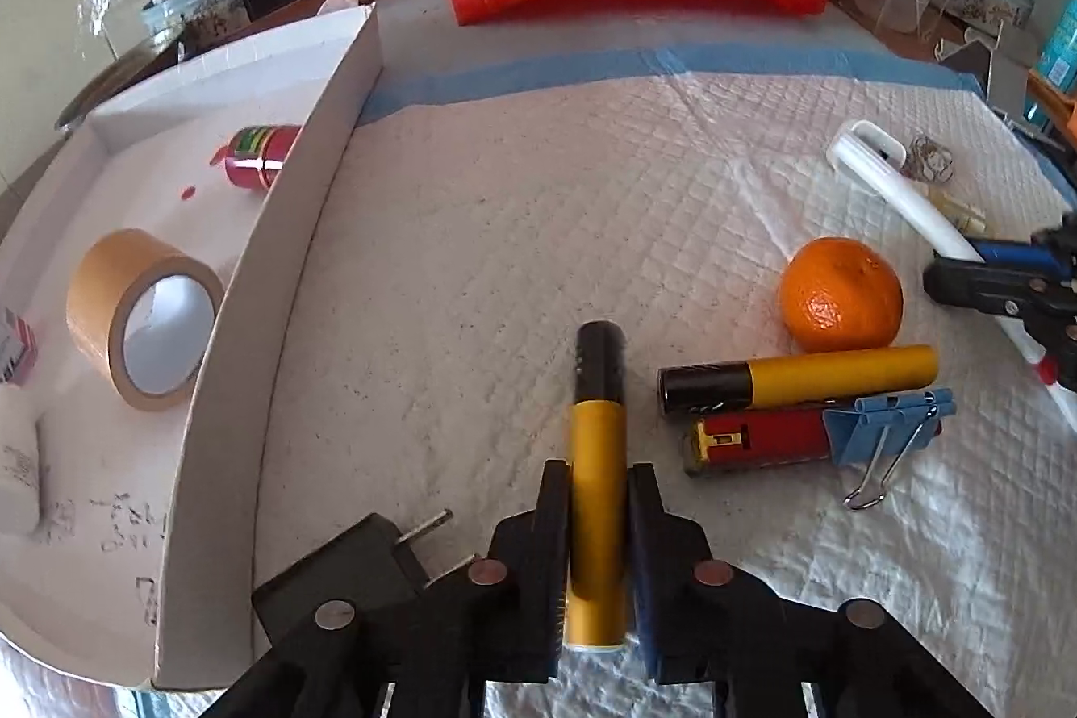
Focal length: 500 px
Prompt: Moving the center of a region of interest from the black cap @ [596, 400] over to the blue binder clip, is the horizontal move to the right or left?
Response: right

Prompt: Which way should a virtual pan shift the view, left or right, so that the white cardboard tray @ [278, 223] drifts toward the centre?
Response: left

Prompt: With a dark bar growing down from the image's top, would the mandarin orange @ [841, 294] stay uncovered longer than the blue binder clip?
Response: no

